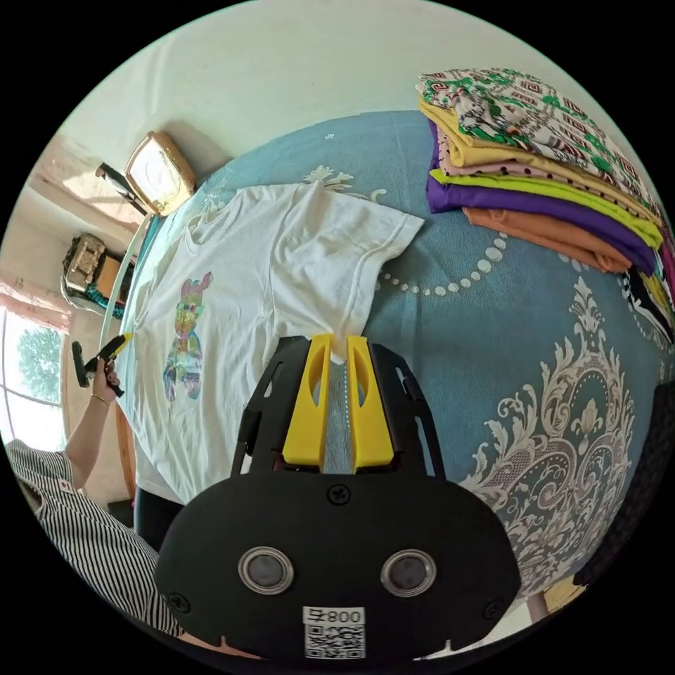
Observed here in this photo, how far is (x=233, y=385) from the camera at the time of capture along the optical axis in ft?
0.84

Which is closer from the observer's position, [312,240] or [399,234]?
[399,234]

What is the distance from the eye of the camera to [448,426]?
6.19 inches

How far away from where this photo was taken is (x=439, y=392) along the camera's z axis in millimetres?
167

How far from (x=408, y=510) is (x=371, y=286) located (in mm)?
193

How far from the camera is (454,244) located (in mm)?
189

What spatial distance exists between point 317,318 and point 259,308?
0.10 m

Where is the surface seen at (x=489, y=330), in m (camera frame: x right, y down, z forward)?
(0.149, -0.011, 0.160)

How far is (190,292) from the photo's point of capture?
1.137 feet

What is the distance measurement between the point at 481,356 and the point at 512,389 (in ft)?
0.16

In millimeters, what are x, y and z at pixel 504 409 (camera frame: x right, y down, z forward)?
(158, 65, 140)

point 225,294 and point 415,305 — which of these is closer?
point 415,305

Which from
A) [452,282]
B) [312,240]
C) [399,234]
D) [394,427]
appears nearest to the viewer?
[394,427]

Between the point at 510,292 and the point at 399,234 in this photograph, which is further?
the point at 399,234

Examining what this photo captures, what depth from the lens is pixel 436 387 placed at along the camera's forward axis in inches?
6.66

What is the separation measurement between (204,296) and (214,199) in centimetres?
37.0

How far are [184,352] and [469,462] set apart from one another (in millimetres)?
473

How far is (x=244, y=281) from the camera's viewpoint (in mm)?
285

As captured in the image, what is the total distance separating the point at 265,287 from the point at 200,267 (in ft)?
0.77

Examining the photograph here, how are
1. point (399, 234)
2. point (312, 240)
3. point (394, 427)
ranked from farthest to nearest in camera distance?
1. point (312, 240)
2. point (399, 234)
3. point (394, 427)

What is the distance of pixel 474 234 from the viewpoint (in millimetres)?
181

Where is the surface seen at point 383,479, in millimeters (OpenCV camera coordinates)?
(13, 40, 47)

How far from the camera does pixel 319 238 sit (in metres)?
0.25
